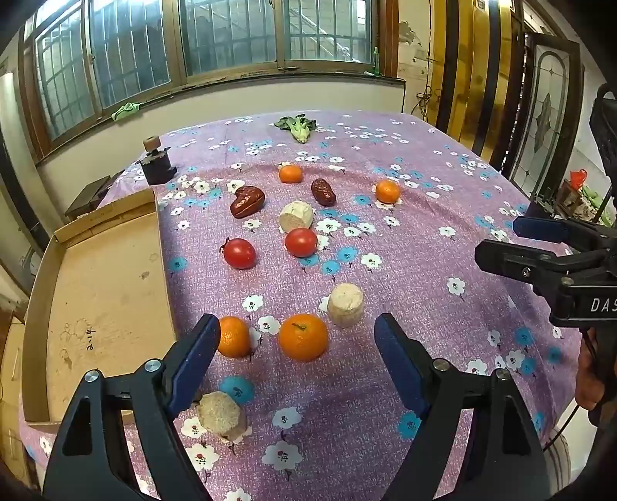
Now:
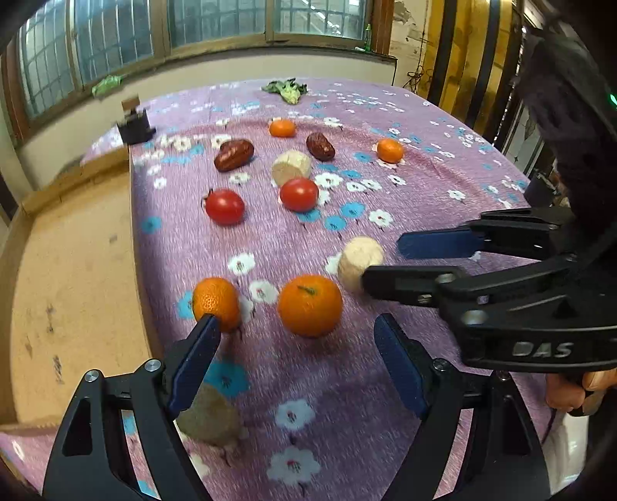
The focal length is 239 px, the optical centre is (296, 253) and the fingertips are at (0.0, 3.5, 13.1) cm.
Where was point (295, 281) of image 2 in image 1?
[292, 319]
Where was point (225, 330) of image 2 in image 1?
[238, 355]
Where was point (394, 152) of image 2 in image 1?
[390, 194]
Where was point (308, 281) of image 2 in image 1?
[302, 319]
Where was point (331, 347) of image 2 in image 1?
[318, 369]
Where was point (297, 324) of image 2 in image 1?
[292, 352]
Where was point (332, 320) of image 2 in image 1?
[319, 349]
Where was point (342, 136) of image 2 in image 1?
[345, 178]
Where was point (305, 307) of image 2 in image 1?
[297, 340]
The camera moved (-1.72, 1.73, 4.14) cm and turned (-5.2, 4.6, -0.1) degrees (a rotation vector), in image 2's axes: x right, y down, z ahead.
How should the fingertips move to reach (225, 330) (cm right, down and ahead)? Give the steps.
Same point in image 1: (238, 355)
Lens distortion: small
Corrected for the turn = (238, 355) rotated by (5.2, -4.6, 0.1) degrees = (219, 332)
Shift in x = 219 - 225 = -6 px, too small to triangulate
Estimated depth ≈ 12.3 cm
Right of the camera ≈ -4.0 cm
Down from the camera ≈ 4.3 cm
Offset = (right, down, depth) - fingertips = (-4.0, 4.3, 12.3) - (0.0, 3.5, 13.1) = (-4.0, 0.8, -0.8) cm
Would closing now pinch that exact spot? maybe
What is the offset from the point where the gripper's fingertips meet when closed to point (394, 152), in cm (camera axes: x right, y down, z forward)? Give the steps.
Same point in image 1: (390, 194)
Lens distortion: too large to triangulate
Estimated depth ≈ 25.6 cm
Right of the camera ≈ 12.0 cm
Down from the camera ≈ -12.3 cm
Offset = (right, down, depth) - fingertips = (12.0, -12.3, 25.6) - (0.0, 3.5, 13.1) = (12.0, -15.8, 12.5) cm
Would closing now pinch that exact spot? no
